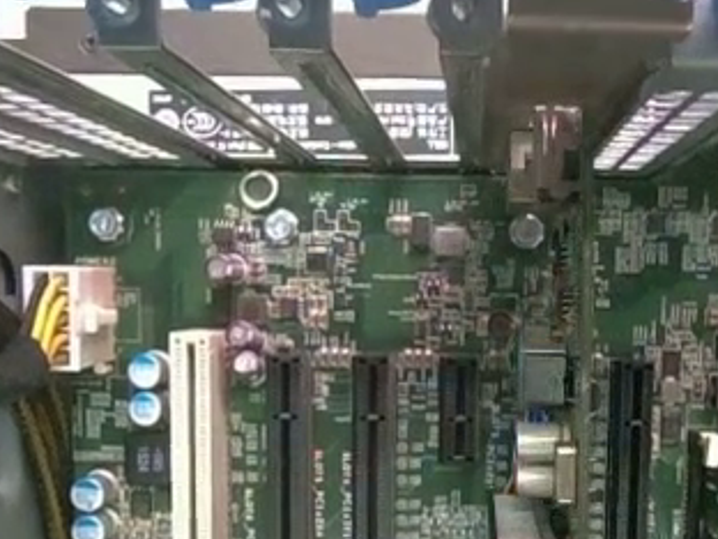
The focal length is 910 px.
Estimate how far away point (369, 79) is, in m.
0.129
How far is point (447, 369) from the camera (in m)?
0.212
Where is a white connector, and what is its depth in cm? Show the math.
Position in the image: (88, 284)
Edges: (70, 266), (70, 372)
Span in pixels = 372 - 266 = 106 px
True span ≈ 2.3 cm
Depth = focal length * true span / span in pixels = 910 * 2.3 / 106 = 19.7 cm
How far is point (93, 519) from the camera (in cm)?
21.4
